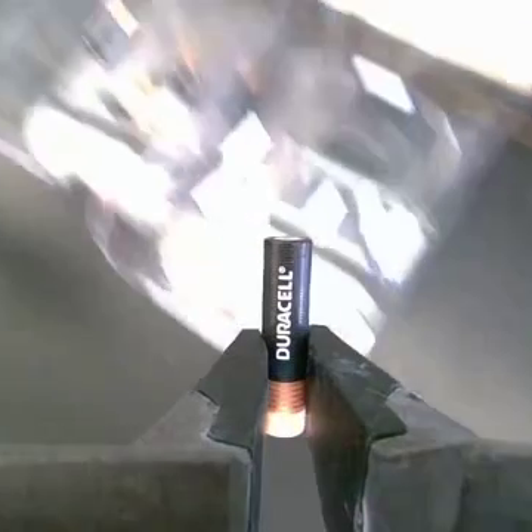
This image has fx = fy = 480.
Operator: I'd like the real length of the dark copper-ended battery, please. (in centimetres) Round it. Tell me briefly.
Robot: Looks like 4 centimetres.
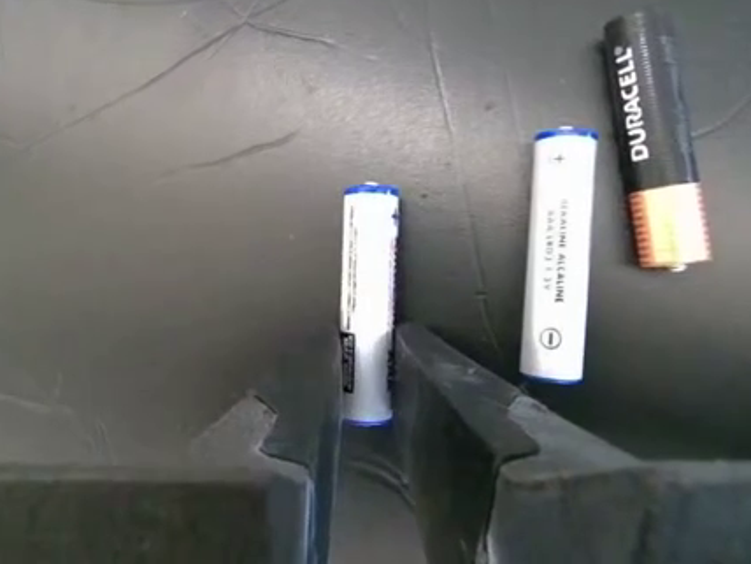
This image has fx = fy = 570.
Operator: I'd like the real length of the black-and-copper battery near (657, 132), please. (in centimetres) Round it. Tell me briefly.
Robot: Looks like 4 centimetres.
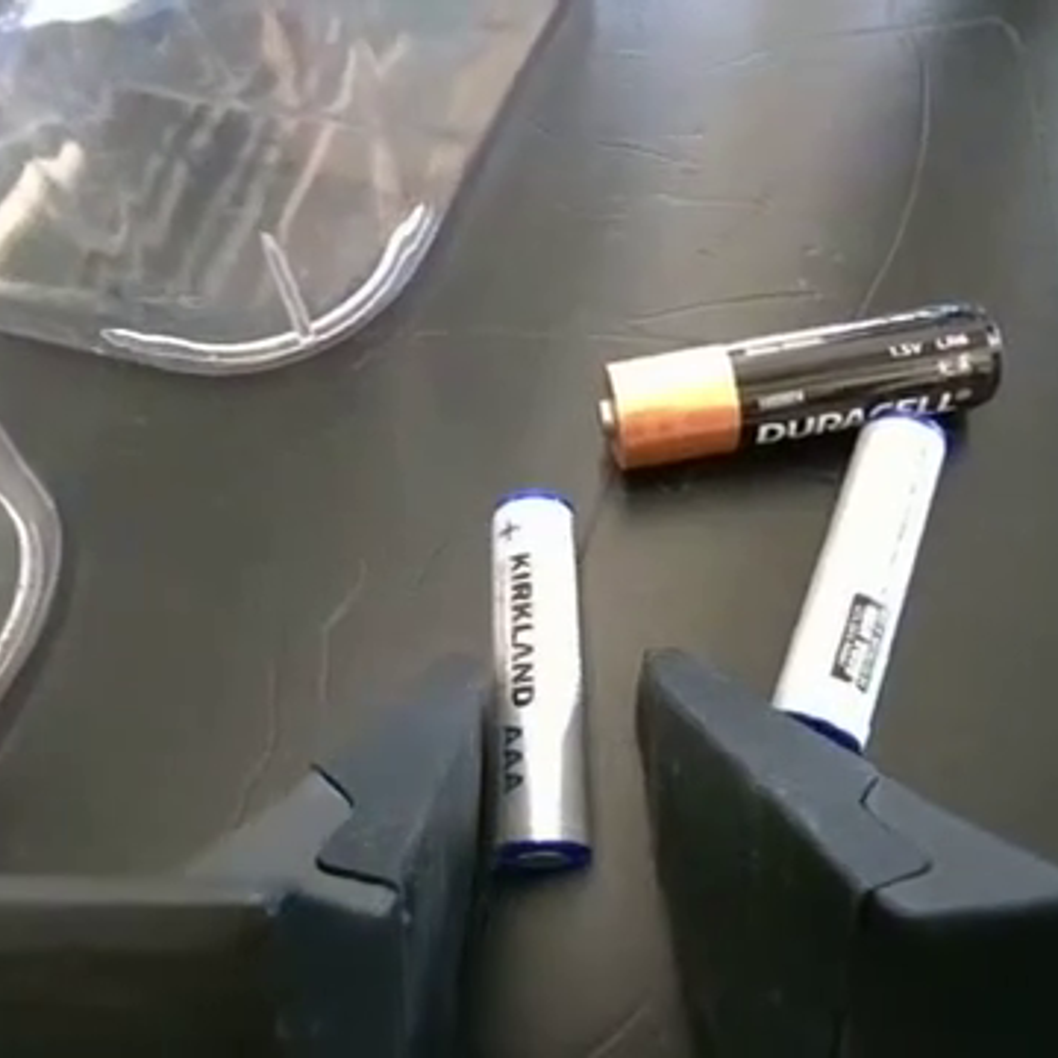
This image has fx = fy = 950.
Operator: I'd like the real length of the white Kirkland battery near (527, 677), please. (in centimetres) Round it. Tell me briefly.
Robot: Looks like 4 centimetres.
